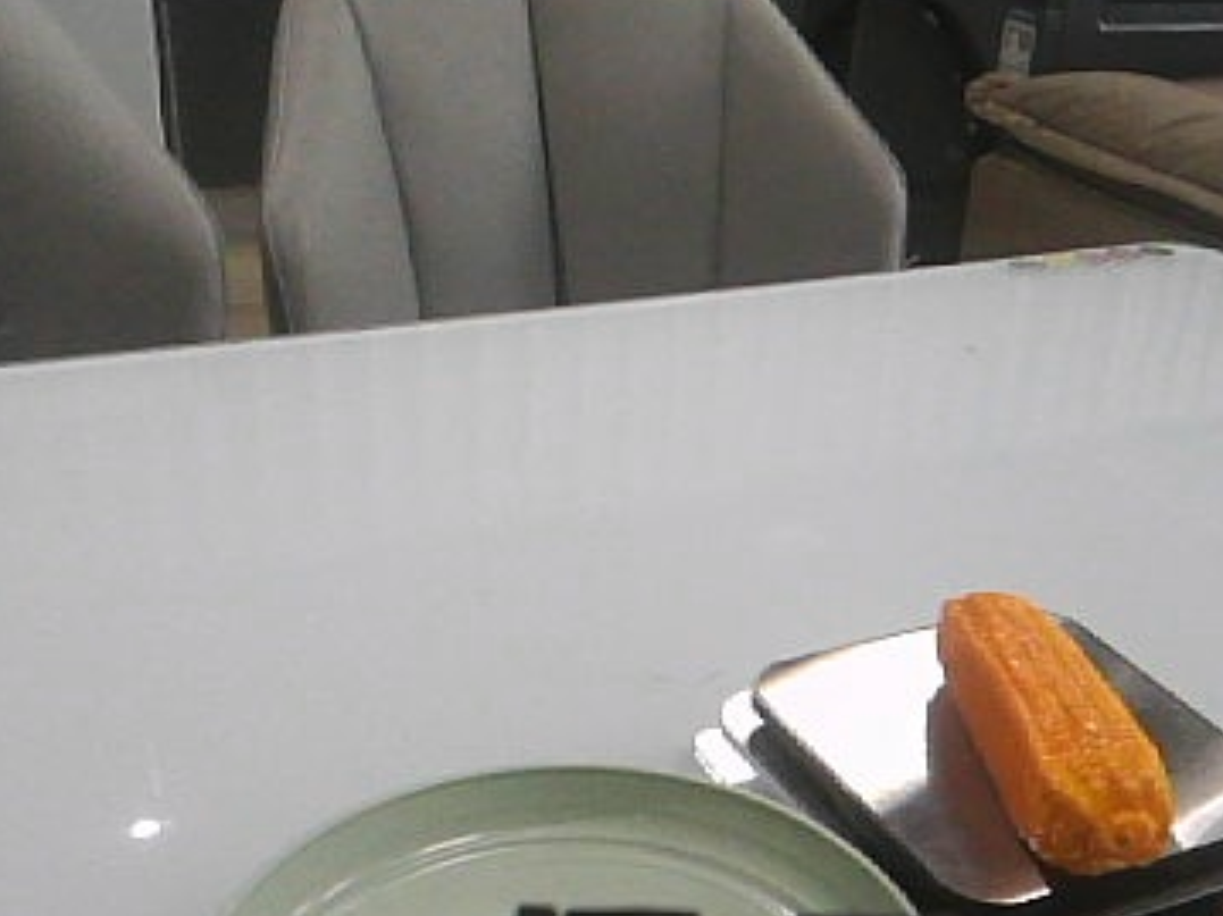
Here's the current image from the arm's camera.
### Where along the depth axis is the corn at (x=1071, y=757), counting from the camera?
470 millimetres.

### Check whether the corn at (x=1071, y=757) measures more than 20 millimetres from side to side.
Yes.

